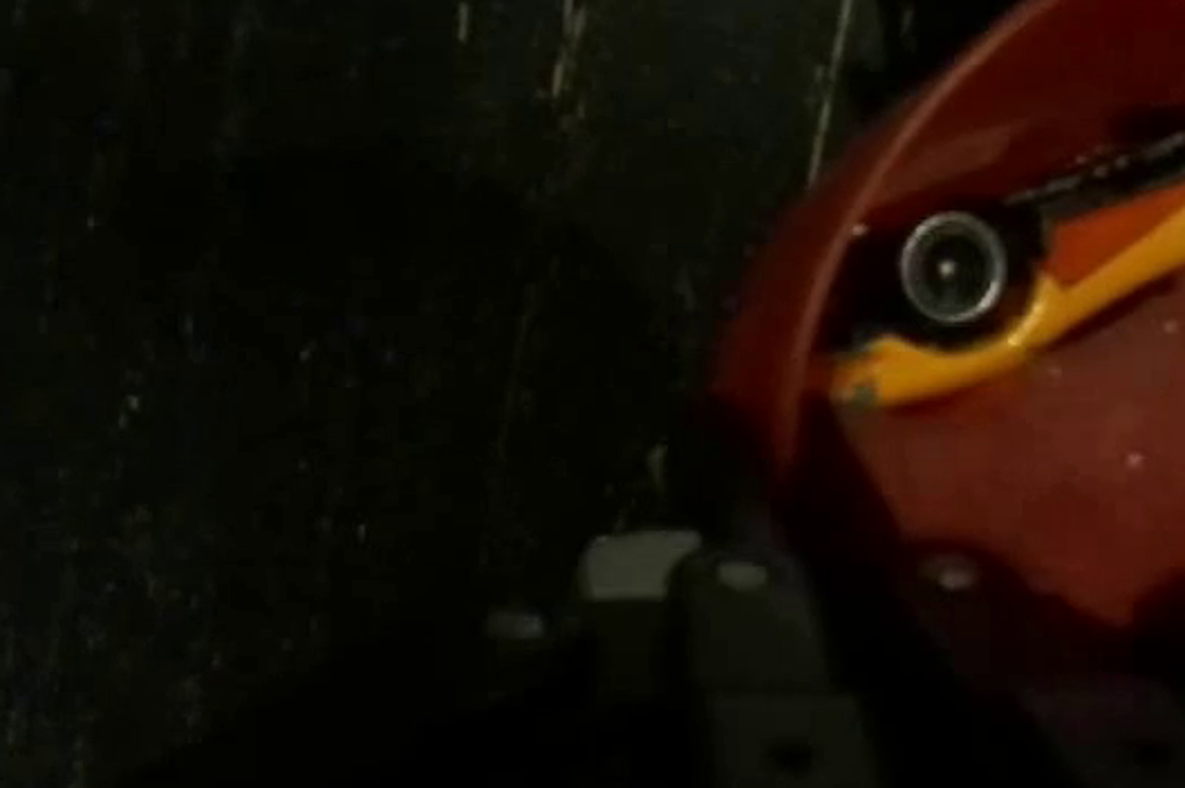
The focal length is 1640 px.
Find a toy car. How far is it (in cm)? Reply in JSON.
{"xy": [1015, 267], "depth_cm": 19.2}
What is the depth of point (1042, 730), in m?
0.100
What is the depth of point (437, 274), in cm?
32.2
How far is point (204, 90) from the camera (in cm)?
30.8
